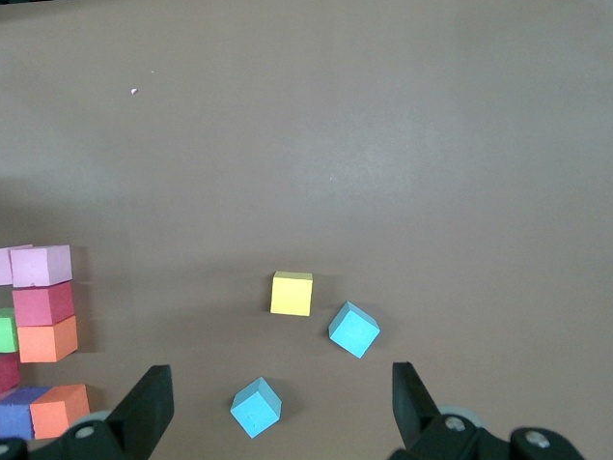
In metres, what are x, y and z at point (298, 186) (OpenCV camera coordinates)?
(-0.013, -0.076, 0.646)

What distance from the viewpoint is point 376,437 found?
67.9 cm

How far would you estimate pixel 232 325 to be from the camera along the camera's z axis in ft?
2.184

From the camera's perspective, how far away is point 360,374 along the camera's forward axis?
670 mm

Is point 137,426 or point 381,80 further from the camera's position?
point 381,80

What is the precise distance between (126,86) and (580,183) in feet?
2.621

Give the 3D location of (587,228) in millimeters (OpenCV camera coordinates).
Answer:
(492, -3, 645)

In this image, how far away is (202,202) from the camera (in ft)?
2.132

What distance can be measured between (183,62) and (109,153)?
202mm

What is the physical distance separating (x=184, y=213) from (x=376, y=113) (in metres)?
0.372

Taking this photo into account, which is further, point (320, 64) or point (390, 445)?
point (390, 445)

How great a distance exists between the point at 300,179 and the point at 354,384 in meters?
0.379

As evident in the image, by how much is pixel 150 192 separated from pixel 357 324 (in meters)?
0.419

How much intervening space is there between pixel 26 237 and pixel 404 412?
751mm

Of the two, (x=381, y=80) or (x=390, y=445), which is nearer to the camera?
(x=381, y=80)

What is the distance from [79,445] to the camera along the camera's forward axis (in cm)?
9.7

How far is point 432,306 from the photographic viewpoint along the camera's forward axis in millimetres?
659

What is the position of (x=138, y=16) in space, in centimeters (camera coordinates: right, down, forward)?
(-28.3, -35.9, 62.6)

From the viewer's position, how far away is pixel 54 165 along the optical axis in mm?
648

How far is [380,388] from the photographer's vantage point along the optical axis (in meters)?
0.672

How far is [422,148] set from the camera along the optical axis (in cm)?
63.8
